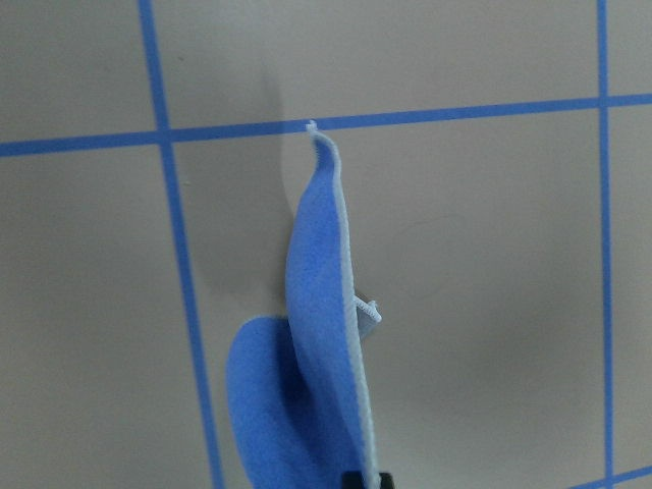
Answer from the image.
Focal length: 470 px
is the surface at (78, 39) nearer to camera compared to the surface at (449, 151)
Yes.

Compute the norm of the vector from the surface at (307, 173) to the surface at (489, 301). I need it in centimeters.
21.3 cm.

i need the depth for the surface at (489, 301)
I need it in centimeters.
45.0 cm.

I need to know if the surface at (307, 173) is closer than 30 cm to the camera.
No.

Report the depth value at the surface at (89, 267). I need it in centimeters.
36.9 cm.

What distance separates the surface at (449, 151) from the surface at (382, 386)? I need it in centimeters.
22.4 cm.

